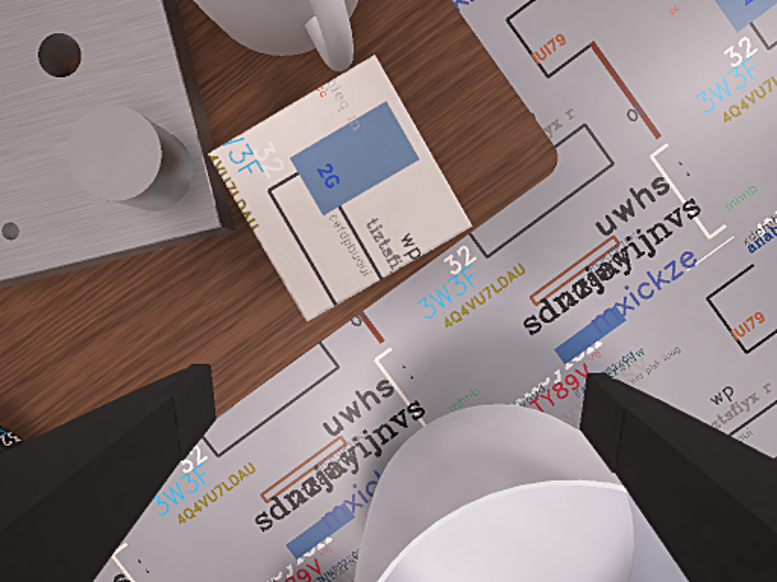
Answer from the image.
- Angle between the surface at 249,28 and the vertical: 6 deg
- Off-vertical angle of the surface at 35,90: 90 deg
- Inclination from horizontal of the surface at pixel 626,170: 0 deg
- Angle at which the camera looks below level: 88 deg
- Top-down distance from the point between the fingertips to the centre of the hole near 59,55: 19.7 cm
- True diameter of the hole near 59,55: 1.9 cm
